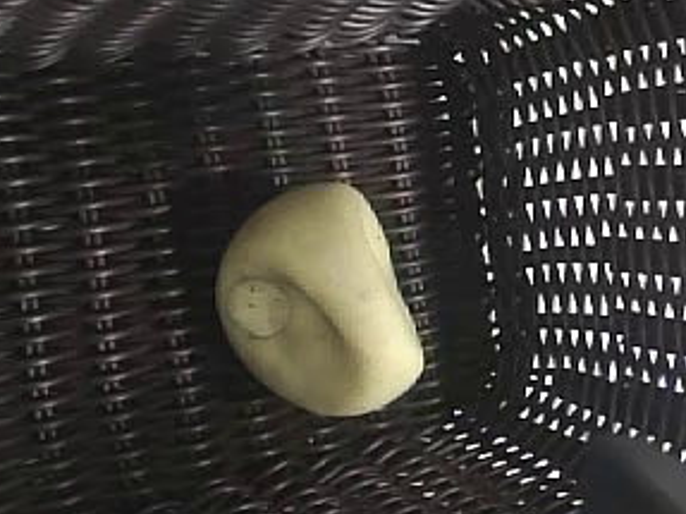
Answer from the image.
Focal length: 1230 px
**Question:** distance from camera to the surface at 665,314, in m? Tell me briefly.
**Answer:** Roughly 0.345 m.

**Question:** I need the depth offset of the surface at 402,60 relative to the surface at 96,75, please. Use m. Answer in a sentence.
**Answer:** The surface at 402,60 is farther by 0.056 m.

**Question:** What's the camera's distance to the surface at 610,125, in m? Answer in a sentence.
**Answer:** It's about 0.347 m away.

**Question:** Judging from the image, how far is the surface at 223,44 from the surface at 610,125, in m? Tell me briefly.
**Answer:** About 0.110 m apart.

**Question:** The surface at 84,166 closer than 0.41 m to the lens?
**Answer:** yes

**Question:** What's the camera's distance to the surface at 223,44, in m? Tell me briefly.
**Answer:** Maybe 0.321 m.

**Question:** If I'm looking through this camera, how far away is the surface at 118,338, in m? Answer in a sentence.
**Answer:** It's about 0.324 m away.

